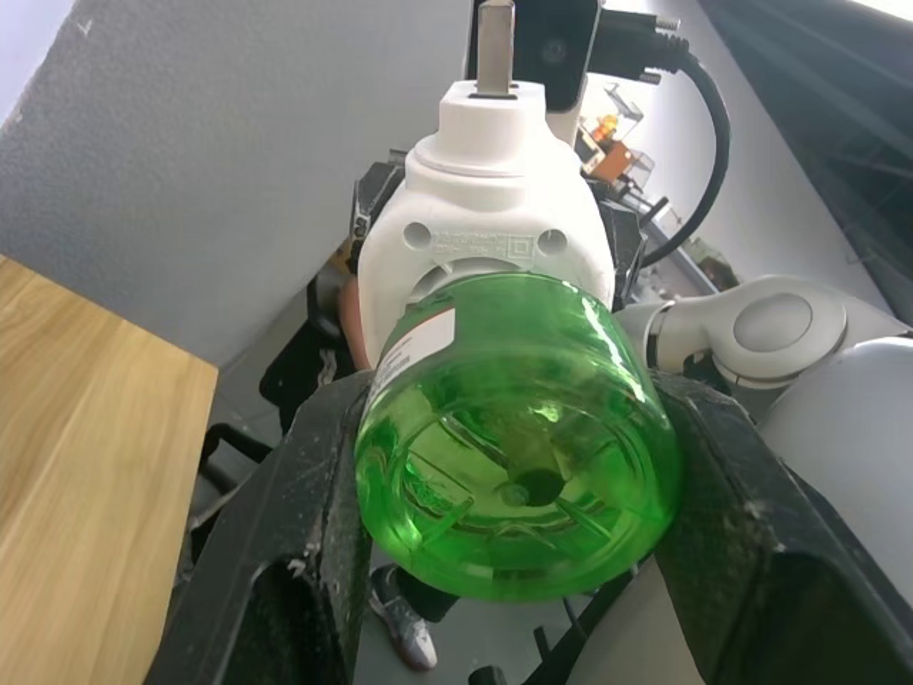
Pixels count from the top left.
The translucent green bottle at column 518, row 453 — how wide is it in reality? 4.0 centimetres.
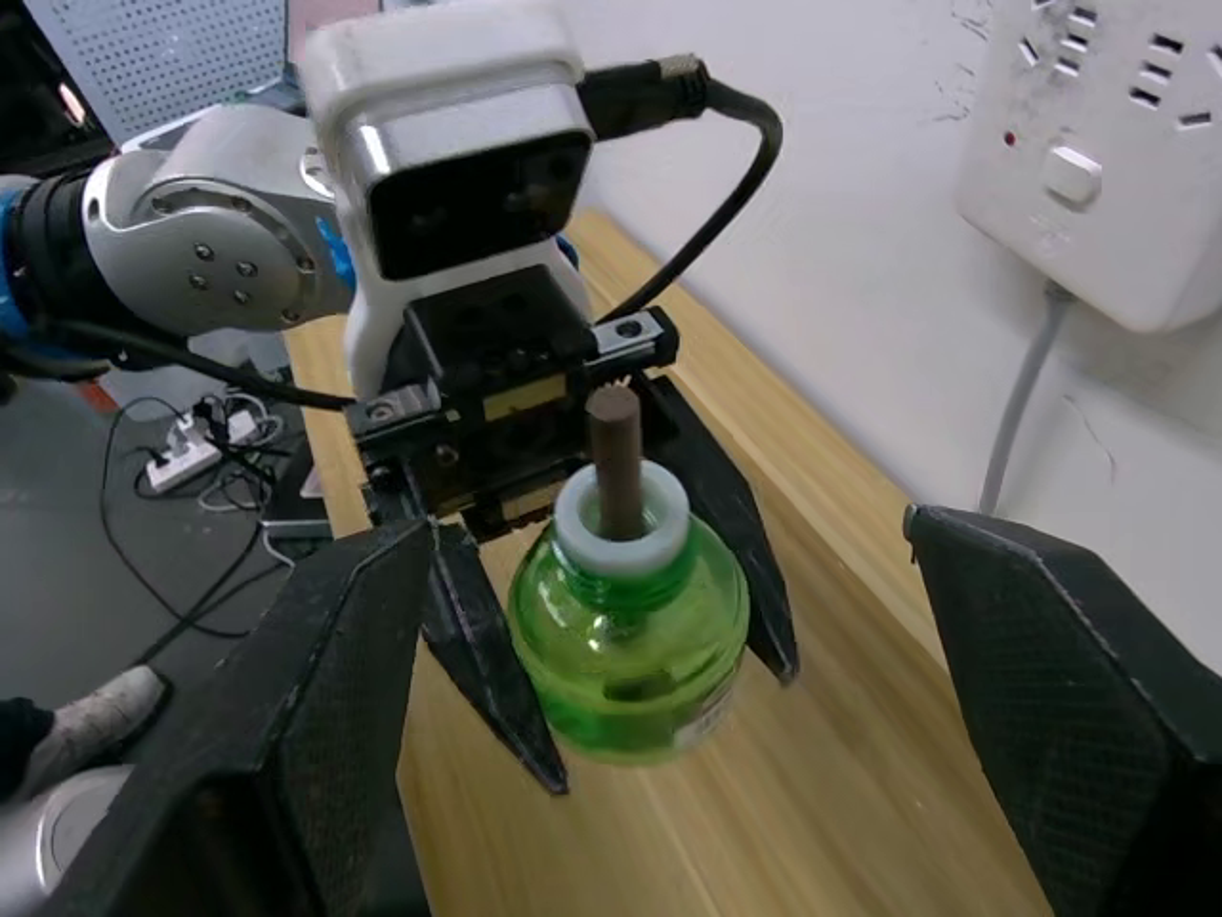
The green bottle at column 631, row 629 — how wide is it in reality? 4.4 centimetres.
